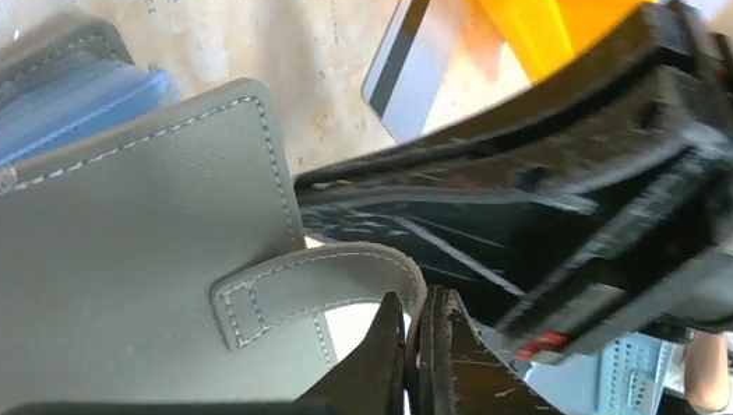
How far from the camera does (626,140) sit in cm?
13.5

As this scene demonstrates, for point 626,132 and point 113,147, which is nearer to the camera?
point 113,147

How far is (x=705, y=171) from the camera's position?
0.429ft

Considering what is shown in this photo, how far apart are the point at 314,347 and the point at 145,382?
0.141 ft

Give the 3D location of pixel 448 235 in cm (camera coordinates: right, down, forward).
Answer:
(2.5, 0.8, 18.0)

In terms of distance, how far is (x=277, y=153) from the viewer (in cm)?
13.5

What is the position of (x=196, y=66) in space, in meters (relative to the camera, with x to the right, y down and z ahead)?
(-0.047, -0.039, 0.174)

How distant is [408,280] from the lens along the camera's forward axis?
14.8cm

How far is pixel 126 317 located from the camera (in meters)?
0.131

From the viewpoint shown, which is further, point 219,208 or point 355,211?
point 355,211

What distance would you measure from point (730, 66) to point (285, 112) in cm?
13.4

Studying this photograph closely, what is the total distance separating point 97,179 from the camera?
11.7cm

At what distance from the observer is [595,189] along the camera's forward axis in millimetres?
147

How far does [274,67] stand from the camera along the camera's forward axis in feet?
0.653

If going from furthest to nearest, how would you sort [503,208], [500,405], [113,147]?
[503,208]
[113,147]
[500,405]

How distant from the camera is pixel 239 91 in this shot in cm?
12.4

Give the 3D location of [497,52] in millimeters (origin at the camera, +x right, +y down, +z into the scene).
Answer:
(77, -90, 349)

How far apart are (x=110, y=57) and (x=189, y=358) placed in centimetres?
7.3

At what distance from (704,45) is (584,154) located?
1.71 inches

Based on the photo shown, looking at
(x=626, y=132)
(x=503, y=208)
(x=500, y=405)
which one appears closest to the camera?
(x=500, y=405)

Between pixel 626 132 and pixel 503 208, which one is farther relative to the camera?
pixel 503 208

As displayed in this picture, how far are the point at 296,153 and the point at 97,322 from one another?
103mm

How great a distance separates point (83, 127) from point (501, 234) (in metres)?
0.110
